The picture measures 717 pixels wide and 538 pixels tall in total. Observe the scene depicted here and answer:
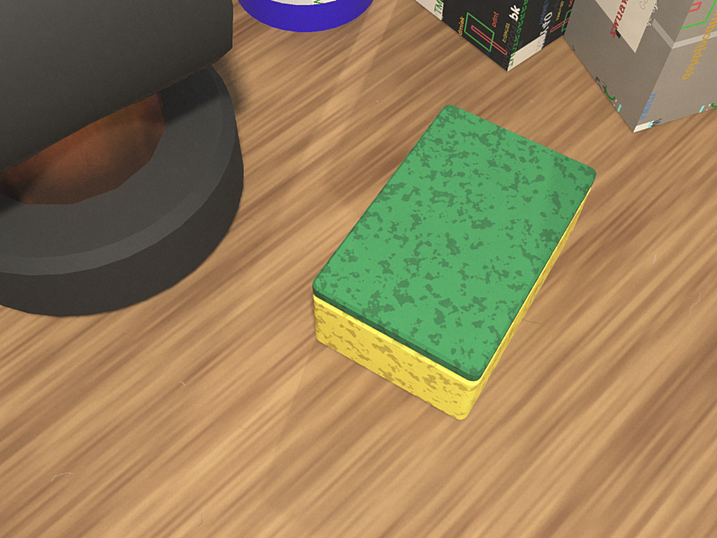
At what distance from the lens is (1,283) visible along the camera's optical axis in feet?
0.841

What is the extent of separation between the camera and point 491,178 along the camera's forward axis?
26.4 centimetres

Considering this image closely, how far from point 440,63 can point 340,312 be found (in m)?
0.147

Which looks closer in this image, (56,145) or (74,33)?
(74,33)

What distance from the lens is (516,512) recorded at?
24.3cm

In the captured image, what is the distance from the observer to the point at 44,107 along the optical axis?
0.684 feet

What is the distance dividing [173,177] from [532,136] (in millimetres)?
145

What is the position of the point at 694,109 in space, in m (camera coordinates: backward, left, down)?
(-0.326, -0.137, -0.065)

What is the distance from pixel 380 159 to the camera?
31.5 centimetres

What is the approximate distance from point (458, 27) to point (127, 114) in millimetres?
165

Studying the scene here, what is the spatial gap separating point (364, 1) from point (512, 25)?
7.1 centimetres

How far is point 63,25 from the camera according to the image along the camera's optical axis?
19.8 centimetres

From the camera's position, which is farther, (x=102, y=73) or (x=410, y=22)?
(x=410, y=22)

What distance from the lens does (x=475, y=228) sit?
253mm

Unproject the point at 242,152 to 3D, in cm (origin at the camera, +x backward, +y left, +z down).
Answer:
(-31.6, 4.6, -4.6)

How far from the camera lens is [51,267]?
24.8 centimetres

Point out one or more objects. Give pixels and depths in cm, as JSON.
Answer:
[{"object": "sponge", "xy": [449, 258], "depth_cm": 24.7}]

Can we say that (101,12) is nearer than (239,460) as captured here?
Yes
